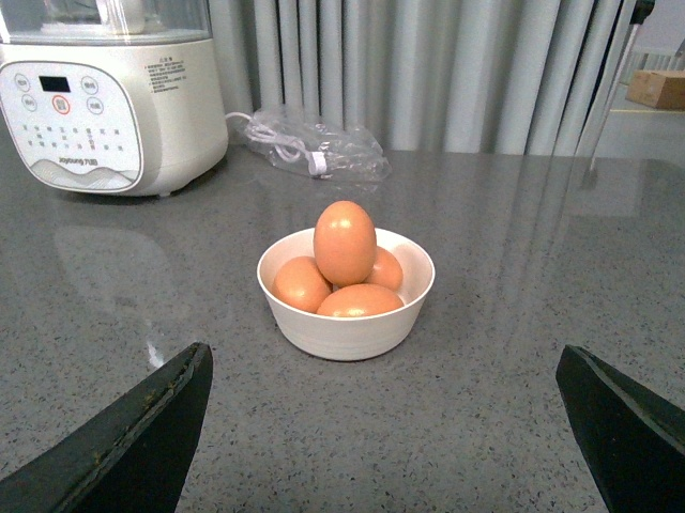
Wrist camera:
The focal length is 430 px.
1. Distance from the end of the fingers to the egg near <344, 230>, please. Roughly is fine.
0.17m
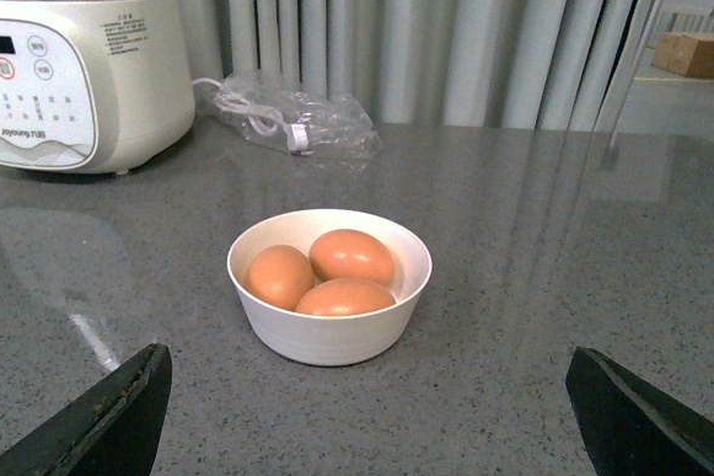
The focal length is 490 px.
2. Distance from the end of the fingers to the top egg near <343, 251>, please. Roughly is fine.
0.21m
